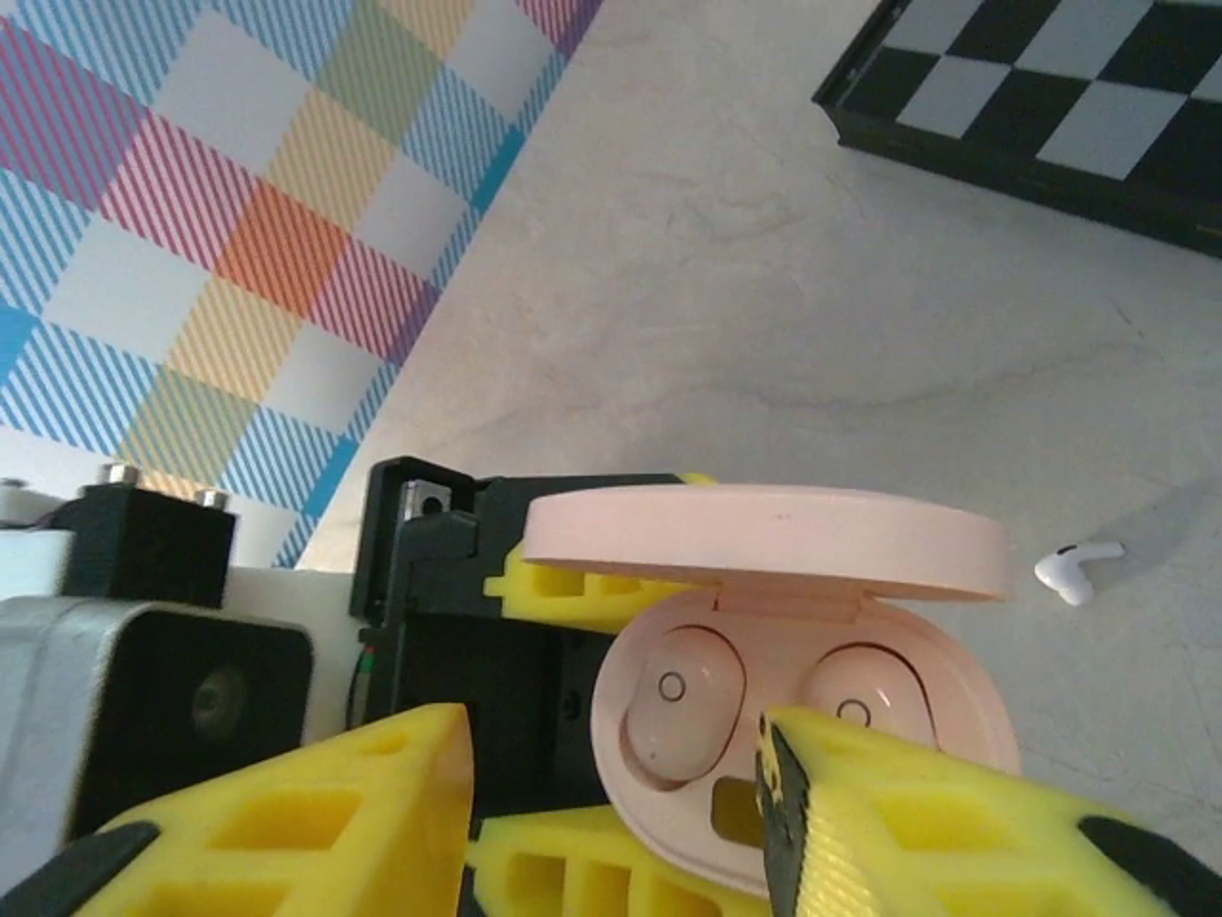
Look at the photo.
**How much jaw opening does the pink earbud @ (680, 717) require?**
0.015m

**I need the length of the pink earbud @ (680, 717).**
0.022m

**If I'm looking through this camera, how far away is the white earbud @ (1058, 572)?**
0.303m

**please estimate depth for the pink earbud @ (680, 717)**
0.108m

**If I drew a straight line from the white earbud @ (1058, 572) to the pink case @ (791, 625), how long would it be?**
0.254m

